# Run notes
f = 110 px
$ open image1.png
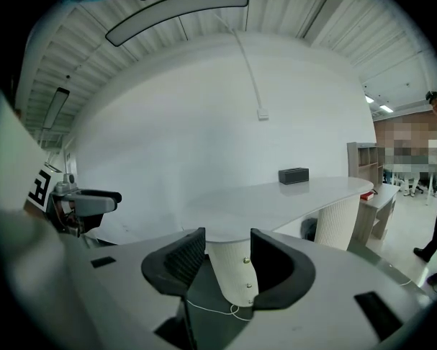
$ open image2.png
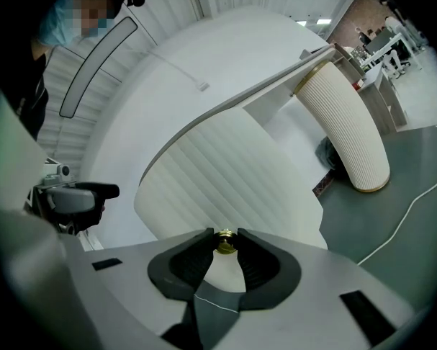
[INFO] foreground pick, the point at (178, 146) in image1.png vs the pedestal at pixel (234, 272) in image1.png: pedestal at pixel (234, 272) in image1.png
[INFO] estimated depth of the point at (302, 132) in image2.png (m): 0.688
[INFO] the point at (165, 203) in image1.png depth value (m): 0.989
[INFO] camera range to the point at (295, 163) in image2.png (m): 0.721
